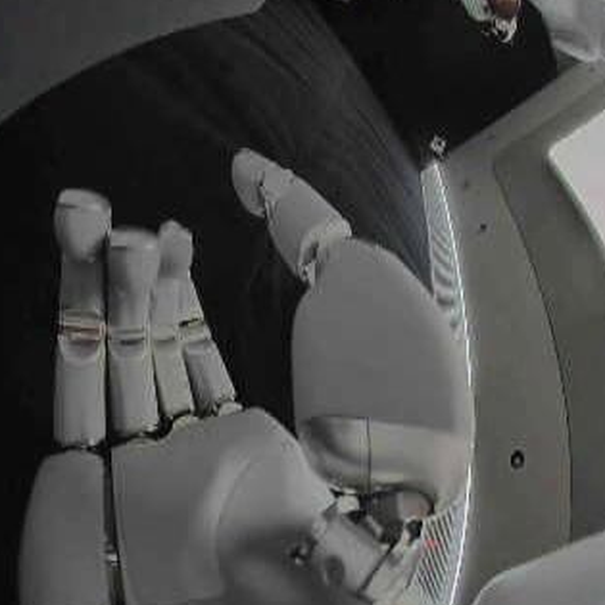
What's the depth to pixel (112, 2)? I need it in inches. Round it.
6 inches
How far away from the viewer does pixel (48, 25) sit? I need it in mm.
100 millimetres
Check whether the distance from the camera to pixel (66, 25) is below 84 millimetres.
no
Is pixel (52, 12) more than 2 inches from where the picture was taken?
yes
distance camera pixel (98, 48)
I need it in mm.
187 millimetres
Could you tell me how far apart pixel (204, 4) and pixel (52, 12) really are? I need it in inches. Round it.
13 inches
